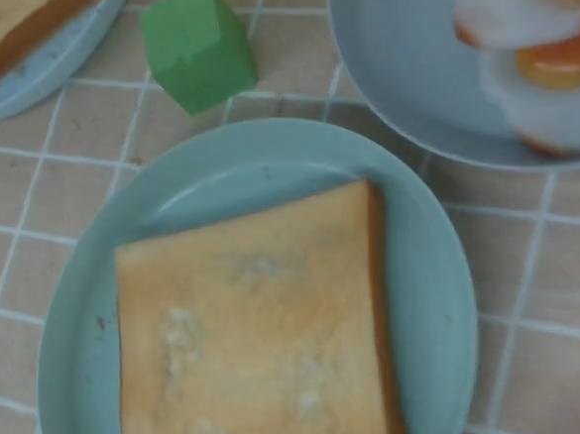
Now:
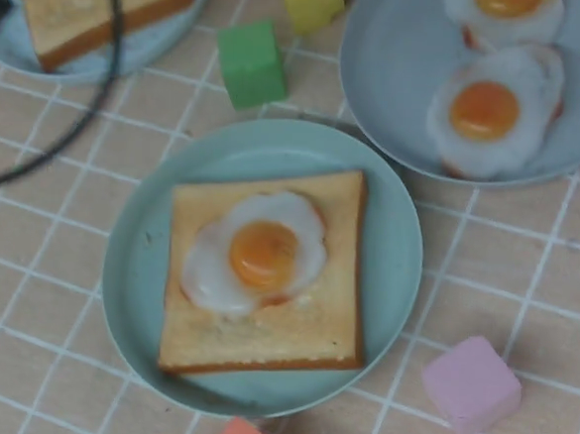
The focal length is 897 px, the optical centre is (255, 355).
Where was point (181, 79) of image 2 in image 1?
[120, 86]
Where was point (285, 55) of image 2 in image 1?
[247, 21]
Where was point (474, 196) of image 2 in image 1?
[550, 183]
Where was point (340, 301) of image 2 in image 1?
[361, 398]
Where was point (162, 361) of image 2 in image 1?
out of view
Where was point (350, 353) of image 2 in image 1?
out of view
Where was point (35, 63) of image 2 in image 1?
out of view
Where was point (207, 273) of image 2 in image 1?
[170, 377]
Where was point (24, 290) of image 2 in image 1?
out of view
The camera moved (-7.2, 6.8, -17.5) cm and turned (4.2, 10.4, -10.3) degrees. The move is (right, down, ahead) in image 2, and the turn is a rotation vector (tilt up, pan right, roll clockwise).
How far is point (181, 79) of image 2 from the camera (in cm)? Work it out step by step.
Match in image 1: (120, 86)
Lens distortion: small
Corrected for the turn = (120, 86) rotated by (-4.2, -10.4, 10.3) degrees = (-1, 112)
Parallax in x = -1 - 181 = -182 px
Pixels from centre = -1 - 255 = -256 px
Depth = (focal length * move right - pixels from centre * move ahead) / parallax = (897 * (-7.2) - (-256) * (-17.5)) / (-182) = (-6458.4 - 4480) / (-182) = -10938.4 / (-182) = 60.1 cm
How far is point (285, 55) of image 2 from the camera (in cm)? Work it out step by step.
Match in image 1: (247, 21)
Lens distortion: small
Corrected for the turn = (247, 21) rotated by (-4.2, -10.4, 10.3) degrees = (139, 80)
Parallax in x = 139 - 285 = -146 px
Pixels from centre = 139 - 255 = -116 px
Depth = (focal length * move right - pixels from centre * move ahead) / parallax = (897 * (-7.2) - (-116) * (-17.5)) / (-146) = (-6458.4 - 2030) / (-146) = -8488.4 / (-146) = 58.1 cm
